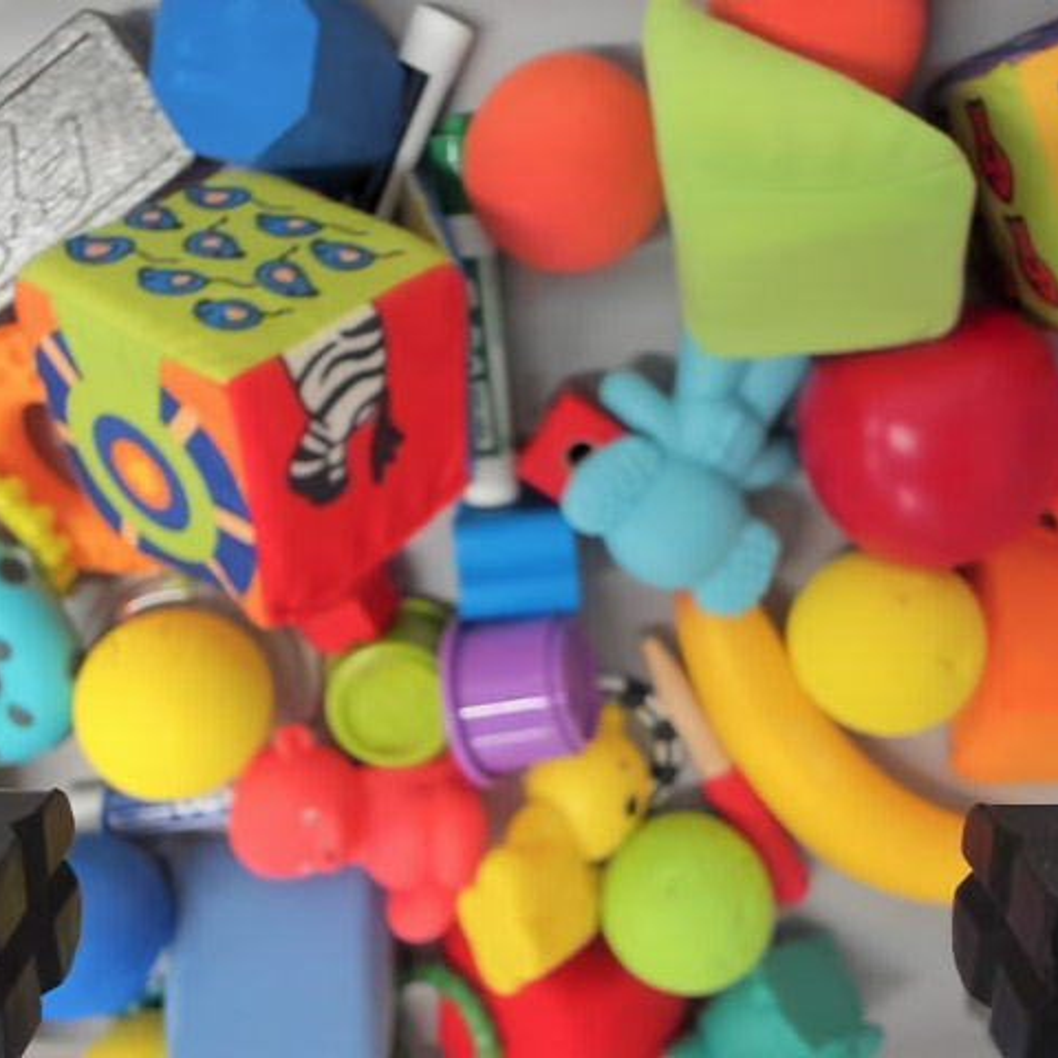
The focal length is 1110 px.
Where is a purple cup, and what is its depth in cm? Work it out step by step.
Position in the image: (523, 699)
Endpoints: (518, 623), (525, 766)
Size in pixels = √((525 − 518)² + (766 − 623)²) = 143 px
True size ≈ 4.7 cm
Distance from the camera = focal length × true size / size in pixels = 1110 × 4.7 / 143 = 36.5 cm
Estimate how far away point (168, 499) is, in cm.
27.5
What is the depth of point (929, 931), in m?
0.435
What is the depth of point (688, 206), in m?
0.279
